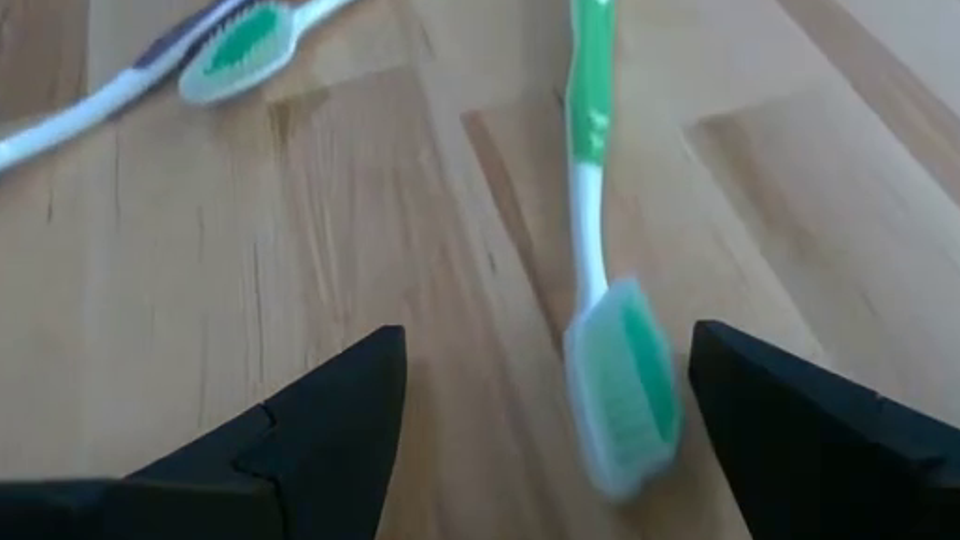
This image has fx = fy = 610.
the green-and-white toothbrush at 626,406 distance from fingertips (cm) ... 1.9
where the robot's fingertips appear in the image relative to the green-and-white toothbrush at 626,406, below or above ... above
